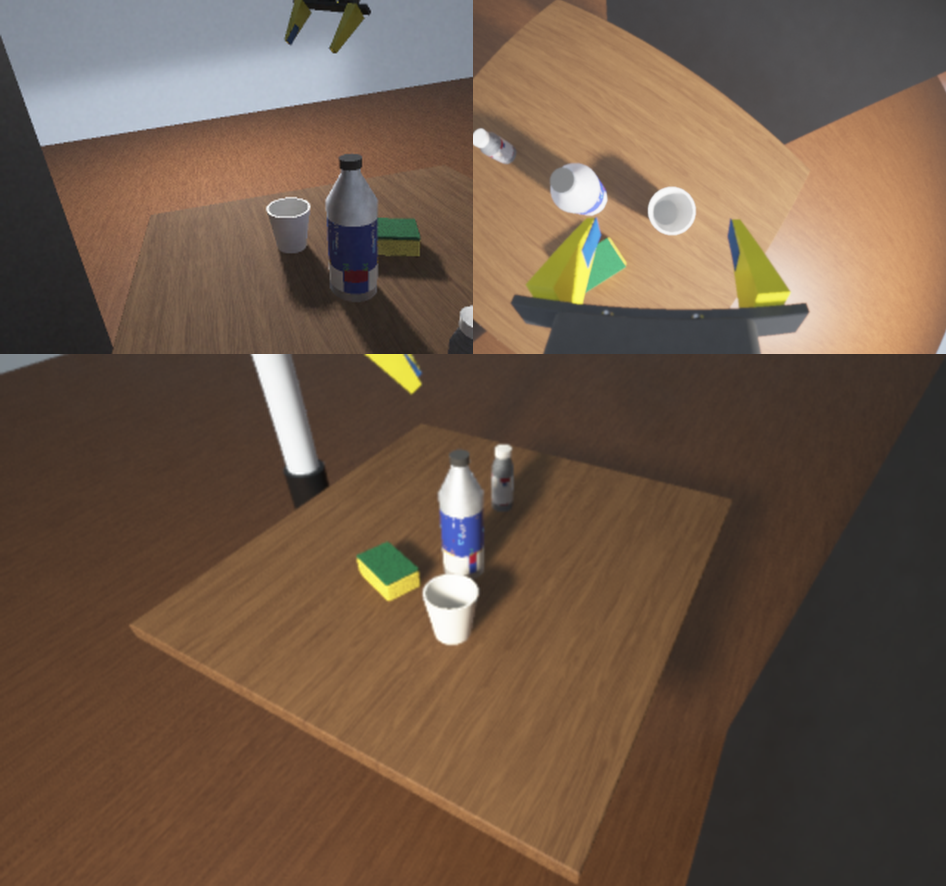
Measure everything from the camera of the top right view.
Prompt: In gripper-forward terms, how far away is the sponge from the tips? Reply in plain English.
Response: 0.191 m ahead.

Prompt: What is the fingertip distance to the cup? Reply in plain English.
Response: 0.358 m, roughly.

Prompt: Estimate how far the bottle located at (581, 191) sits to the left or right of the gripper tips. Reply in plain English.
Response: Just about 0.115 m left.

Prompt: how far till the fingertips are even with the bottle located at (581, 191)
Reply in plain English.
Response: 0.148 m more.

